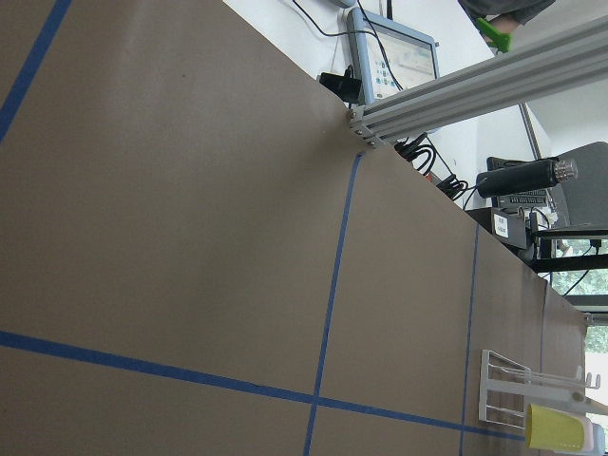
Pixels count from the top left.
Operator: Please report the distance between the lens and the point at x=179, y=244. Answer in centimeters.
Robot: 43.0 cm
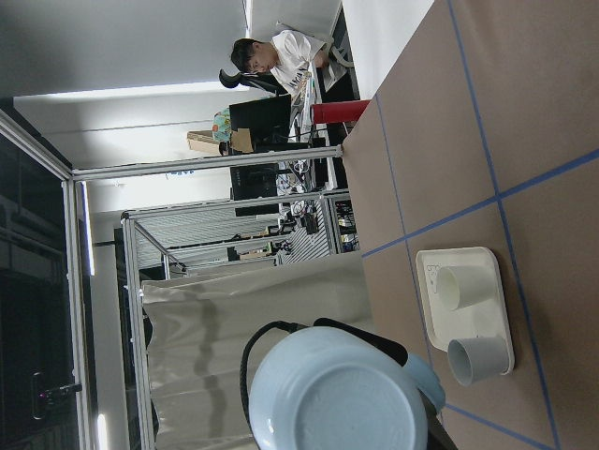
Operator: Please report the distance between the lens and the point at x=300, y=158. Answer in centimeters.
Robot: 151.6 cm
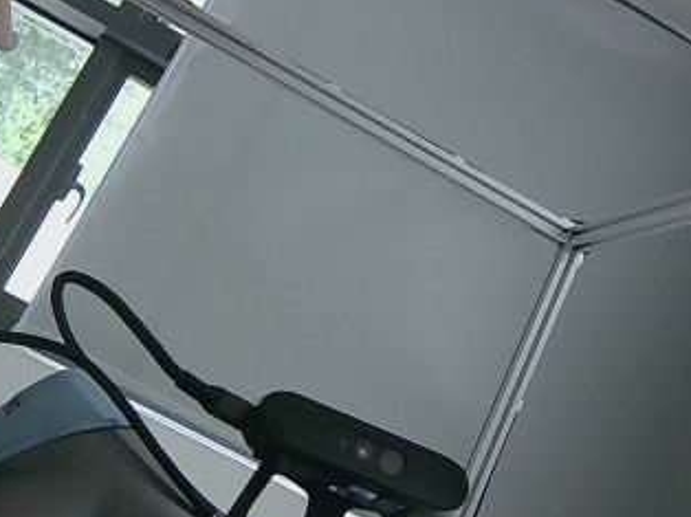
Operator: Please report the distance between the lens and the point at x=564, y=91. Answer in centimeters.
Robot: 298.0 cm
